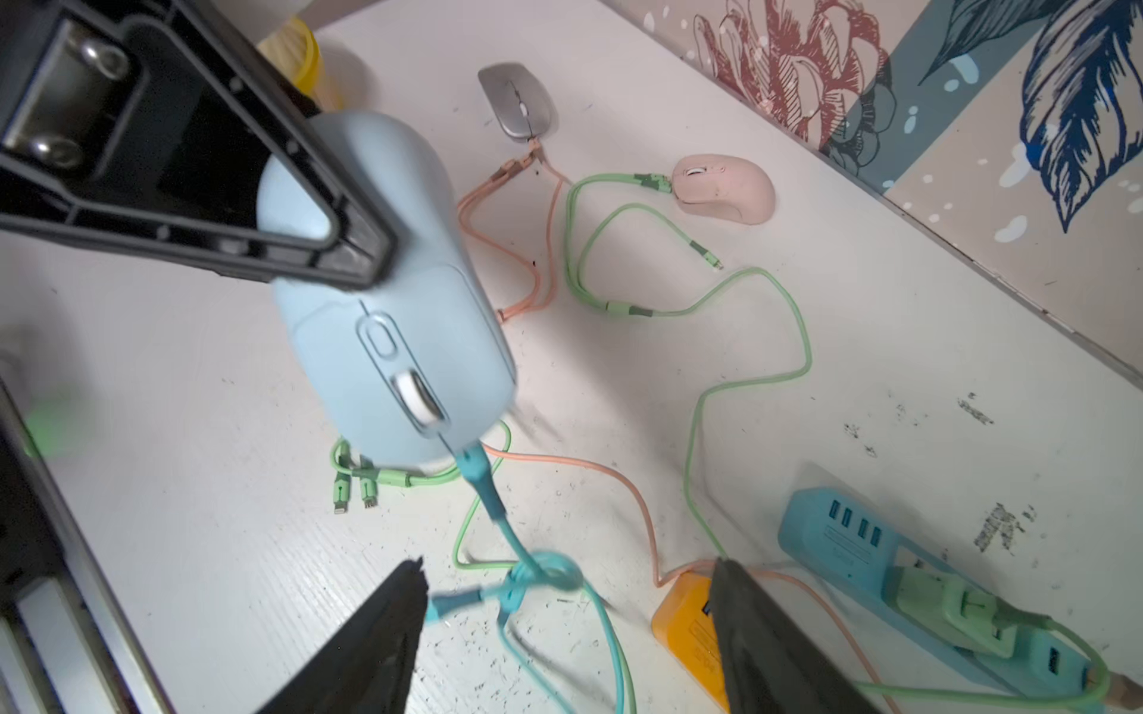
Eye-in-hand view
Q1. How wide is the grey mouse seen at (518, 95), so I know how far to open the claw? No need to be exact.
A1. 6 cm

Q2. Which of these two is further from the camera: the light blue wireless mouse seen at (402, 348), the grey mouse seen at (518, 95)?
A2. the grey mouse

Q3. Between the blue power strip seen at (839, 539) and the grey mouse seen at (518, 95), what's the distance? No need to be exact.
A3. 47 cm

Q4. For this image, determine the depth of the blue power strip. No need to be exact.
A4. 28 cm

